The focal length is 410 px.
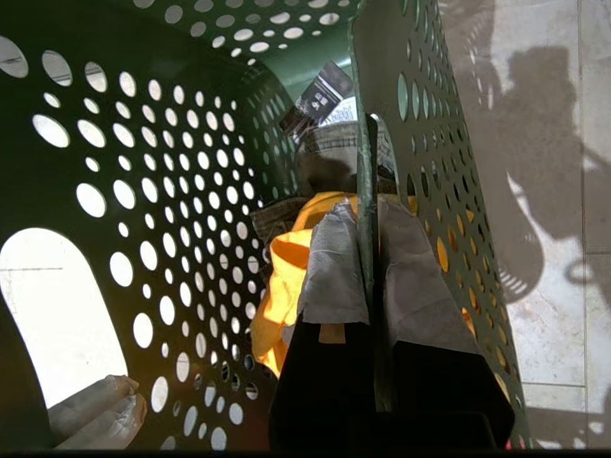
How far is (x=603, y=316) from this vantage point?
563mm

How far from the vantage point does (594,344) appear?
1.868 ft

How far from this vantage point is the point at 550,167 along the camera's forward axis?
0.573 meters

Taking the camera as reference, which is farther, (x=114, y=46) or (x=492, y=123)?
(x=492, y=123)

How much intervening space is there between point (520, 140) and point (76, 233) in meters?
0.594

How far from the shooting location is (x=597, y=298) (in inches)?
22.20

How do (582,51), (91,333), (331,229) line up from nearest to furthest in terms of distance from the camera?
(331,229) < (582,51) < (91,333)

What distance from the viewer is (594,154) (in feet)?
1.802

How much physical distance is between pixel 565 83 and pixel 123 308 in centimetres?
62.6

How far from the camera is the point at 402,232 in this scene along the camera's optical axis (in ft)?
0.371

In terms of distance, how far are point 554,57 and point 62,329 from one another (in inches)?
45.11

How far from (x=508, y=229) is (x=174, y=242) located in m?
0.533

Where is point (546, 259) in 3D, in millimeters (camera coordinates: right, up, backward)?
(358, -45, -585)

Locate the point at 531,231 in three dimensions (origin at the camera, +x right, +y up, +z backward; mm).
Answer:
(338, -4, -591)

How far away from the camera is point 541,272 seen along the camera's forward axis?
59.0cm

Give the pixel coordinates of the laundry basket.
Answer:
(49, 191)

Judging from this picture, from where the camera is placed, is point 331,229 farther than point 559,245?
No

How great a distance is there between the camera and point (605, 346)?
0.564 meters
